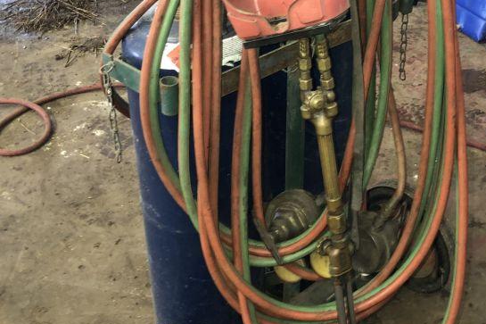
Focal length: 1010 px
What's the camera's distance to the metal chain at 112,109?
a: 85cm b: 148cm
b

